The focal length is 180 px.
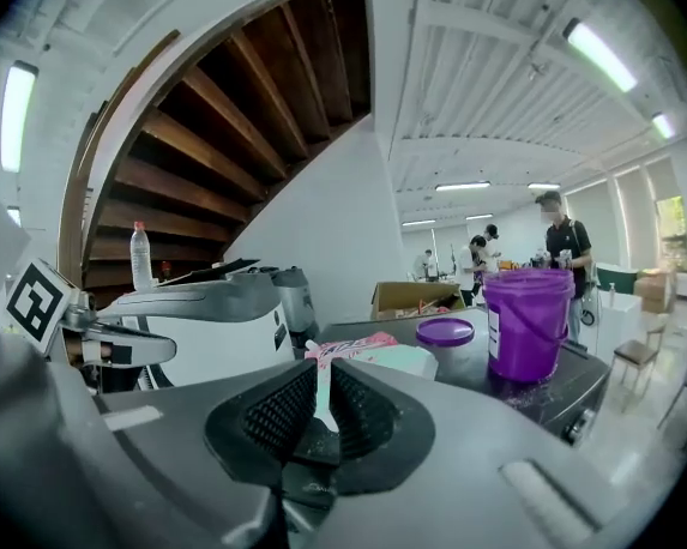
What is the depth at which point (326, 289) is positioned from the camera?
5.105 ft

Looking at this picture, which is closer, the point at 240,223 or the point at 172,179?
the point at 172,179

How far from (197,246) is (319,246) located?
112.9 cm

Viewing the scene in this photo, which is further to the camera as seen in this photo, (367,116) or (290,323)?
(367,116)

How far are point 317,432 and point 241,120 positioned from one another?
1.349 metres

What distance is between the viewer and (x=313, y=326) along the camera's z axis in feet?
4.181

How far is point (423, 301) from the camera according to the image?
1062 mm

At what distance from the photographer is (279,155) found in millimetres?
1287

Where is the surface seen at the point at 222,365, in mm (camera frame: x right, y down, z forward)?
(-271, 210, 337)

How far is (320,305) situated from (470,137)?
9.492ft

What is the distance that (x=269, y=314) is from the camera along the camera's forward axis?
1.722ft

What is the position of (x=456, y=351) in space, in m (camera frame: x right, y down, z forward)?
(0.254, 0.173, 0.360)

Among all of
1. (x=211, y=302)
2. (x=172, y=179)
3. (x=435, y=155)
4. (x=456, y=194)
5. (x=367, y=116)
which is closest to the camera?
(x=211, y=302)

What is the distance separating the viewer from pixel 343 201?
1500 millimetres

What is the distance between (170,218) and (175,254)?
1.147 ft

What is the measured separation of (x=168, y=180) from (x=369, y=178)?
1507mm

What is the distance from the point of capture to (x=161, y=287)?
0.371 meters

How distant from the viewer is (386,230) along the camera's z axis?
5.055 feet

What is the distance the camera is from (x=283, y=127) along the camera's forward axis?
989 millimetres

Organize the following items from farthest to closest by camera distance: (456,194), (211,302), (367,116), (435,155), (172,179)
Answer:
(456,194) > (435,155) > (367,116) > (172,179) > (211,302)

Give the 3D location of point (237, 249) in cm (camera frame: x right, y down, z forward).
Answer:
(-99.7, -23.1, 154.1)

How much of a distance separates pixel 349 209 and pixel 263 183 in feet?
2.666

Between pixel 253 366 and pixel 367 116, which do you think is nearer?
pixel 253 366
